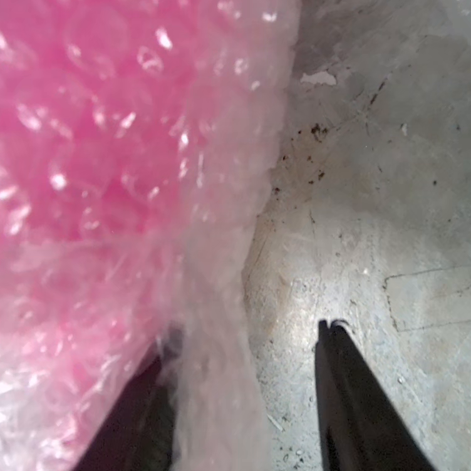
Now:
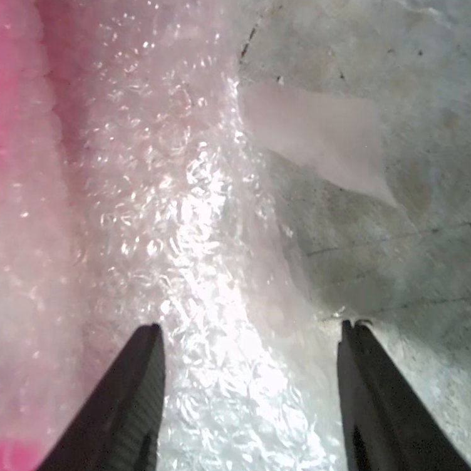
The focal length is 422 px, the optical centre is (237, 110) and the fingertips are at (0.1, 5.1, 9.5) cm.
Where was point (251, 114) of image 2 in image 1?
[375, 153]
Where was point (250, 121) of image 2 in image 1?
[374, 159]
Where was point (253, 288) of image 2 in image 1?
[369, 298]
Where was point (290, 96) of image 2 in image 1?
[410, 141]
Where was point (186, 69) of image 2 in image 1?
[319, 110]
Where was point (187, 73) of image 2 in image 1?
[320, 113]
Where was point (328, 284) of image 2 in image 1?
[431, 299]
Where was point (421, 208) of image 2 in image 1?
out of view
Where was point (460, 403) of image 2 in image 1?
out of view
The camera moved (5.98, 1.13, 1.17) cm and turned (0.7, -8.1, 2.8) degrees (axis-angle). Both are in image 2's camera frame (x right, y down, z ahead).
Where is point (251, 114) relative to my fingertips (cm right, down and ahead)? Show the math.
In image 1: (375, 153)
Lens distortion: small
Without the rotation = (375, 153) rotated by (-0.7, 8.1, -2.8) degrees = (447, 152)
Disparity in x = 447 − 251 = 196 px
Pixels from centre = 447 − 237 = 210 px
Depth = (focal length × move right − pixels from centre × move ahead) / disparity = (422 × 5.98 − 210 × 1.17) / 196 = (2523.56 − 245.7) / 196 = 2277.86 / 196 = 11.6 cm
Right of the camera = (x − centre x) × depth / focal length = (251 − 237) × 11.6 / 422 = 0.4 cm
Down from the camera = (y − centre y) × depth / focal length = (114 − 110) × 11.6 / 422 = 0.1 cm
From the fingertips = (right, down, depth) − fingertips = (0.4, 0.1, 11.6) − (0.1, 5.1, 9.5) = (0.3, -5.0, 2.1) cm
Is that point where the fingertips would close? no
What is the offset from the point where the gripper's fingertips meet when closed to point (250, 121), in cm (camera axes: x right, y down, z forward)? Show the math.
In image 1: (374, 159)
Lens distortion: small
Without the rotation = (374, 159) rotated by (-0.7, 8.1, -2.8) degrees = (446, 159)
Disparity in x = 446 − 250 = 196 px
Pixels from centre = 446 − 237 = 209 px
Depth = (focal length × move right − pixels from centre × move ahead) / disparity = (422 × 5.98 − 209 × 1.17) / 196 = (2523.56 − 244.53) / 196 = 2279.03 / 196 = 11.6 cm
Right of the camera = (x − centre x) × depth / focal length = (250 − 237) × 11.6 / 422 = 0.4 cm
Down from the camera = (y − centre y) × depth / focal length = (121 − 110) × 11.6 / 422 = 0.3 cm
From the fingertips = (right, down, depth) − fingertips = (0.4, 0.3, 11.6) − (0.1, 5.1, 9.5) = (0.3, -4.8, 2.1) cm
Is that point where the fingertips would close? no
